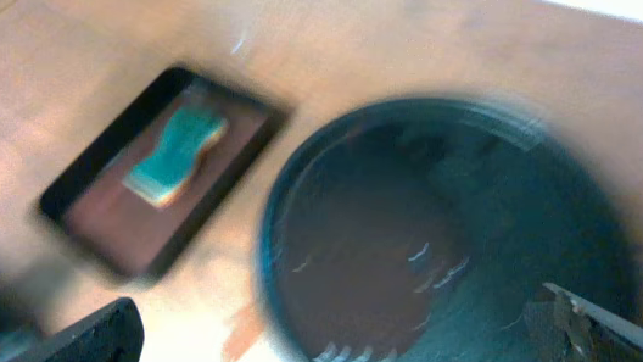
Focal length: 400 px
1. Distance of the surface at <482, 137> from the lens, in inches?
I'd say 17.3 in.
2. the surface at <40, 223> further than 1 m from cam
no
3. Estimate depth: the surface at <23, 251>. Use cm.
It's 48.5 cm away.
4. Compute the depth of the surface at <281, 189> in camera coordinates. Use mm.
The camera is 448 mm from the surface at <281, 189>.
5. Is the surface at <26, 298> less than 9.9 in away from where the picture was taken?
no
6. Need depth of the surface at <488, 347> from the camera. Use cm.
34.1 cm.
